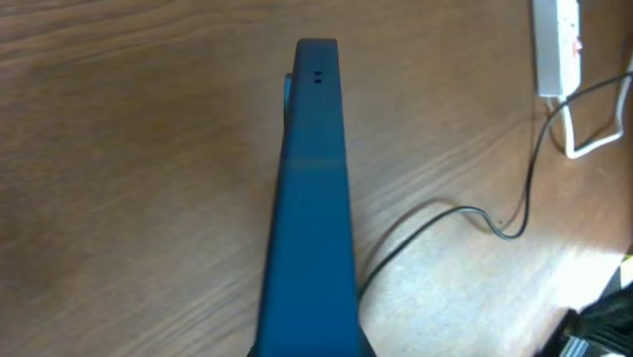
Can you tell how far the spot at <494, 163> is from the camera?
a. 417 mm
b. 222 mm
a

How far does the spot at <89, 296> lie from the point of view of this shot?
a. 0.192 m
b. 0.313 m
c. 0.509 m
a

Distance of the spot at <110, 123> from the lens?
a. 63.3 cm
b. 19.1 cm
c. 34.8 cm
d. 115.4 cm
b

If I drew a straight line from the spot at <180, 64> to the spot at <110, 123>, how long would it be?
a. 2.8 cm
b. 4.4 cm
b

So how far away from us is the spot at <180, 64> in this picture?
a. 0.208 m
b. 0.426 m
a

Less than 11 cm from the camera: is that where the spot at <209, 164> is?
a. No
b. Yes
a

